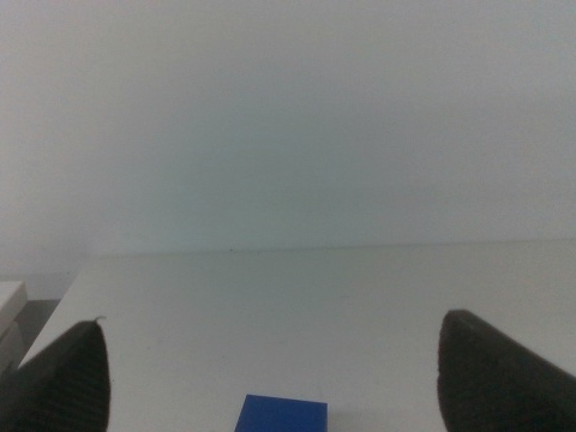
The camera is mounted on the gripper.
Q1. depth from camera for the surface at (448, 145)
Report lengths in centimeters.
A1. 60.5 centimeters

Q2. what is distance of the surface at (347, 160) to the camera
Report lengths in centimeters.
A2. 60.7 centimeters

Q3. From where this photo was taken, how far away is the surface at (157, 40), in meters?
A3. 0.554 meters

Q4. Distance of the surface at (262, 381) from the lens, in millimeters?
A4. 425 millimeters

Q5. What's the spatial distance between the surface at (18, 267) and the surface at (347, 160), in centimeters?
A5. 41.3 centimeters

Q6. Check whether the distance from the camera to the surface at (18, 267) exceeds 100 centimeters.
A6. no

